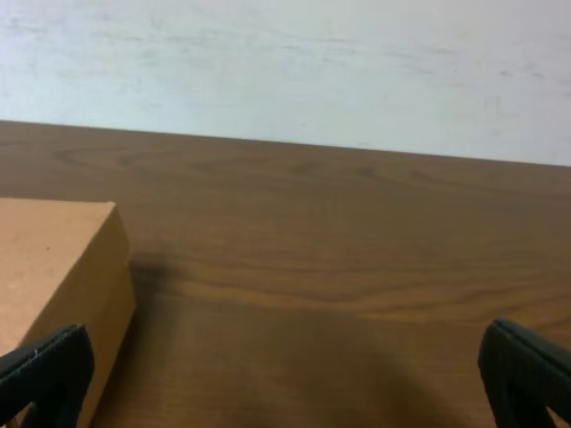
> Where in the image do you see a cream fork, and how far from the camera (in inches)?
Not in frame
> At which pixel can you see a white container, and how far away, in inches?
No white container in view
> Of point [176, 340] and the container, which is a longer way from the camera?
point [176, 340]
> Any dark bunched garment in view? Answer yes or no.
No
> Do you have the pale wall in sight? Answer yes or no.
Yes
